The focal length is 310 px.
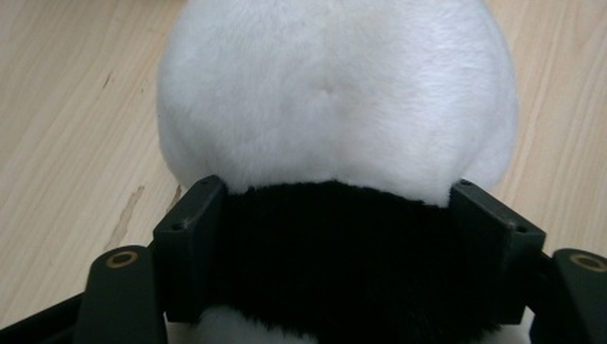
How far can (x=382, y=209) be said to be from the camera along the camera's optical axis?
83mm

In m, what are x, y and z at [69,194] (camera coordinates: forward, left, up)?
(0.194, 0.147, -0.014)

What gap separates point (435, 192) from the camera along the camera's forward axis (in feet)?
0.28

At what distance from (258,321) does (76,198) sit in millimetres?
177

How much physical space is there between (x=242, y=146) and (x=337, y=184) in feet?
0.09

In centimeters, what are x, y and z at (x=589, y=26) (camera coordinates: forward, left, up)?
(19.4, -18.0, 9.1)

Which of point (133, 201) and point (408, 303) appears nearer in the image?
point (408, 303)

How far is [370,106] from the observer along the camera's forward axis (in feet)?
0.26

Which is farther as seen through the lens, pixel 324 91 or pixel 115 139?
pixel 115 139

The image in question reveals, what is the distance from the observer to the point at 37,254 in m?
0.19

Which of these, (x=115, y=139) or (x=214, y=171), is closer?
(x=214, y=171)

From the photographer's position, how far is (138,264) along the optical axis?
0.06 metres

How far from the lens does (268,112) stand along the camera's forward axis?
84 millimetres

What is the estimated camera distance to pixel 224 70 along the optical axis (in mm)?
88

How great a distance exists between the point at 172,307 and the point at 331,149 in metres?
0.05

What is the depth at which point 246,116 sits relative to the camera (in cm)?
8.6

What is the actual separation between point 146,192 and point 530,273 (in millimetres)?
192
